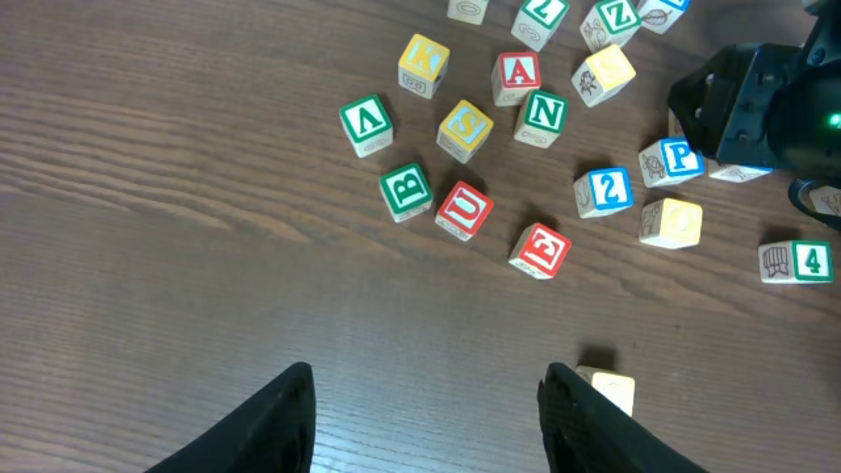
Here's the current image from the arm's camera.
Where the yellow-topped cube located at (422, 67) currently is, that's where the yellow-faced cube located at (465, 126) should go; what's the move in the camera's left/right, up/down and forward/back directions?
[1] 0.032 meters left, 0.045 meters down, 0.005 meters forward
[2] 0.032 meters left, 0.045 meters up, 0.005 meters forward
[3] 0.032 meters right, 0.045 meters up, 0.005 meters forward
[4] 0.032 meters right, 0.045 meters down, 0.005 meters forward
[2] 0.032 meters left, 0.045 meters up, 0.005 meters forward

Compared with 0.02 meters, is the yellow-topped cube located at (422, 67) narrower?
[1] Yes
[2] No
[2] No

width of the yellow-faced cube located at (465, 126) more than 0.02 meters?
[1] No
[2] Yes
[2] Yes

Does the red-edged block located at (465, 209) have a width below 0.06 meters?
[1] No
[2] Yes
[2] Yes

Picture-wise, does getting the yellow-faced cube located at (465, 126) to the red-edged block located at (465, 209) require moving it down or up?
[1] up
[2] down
[2] down

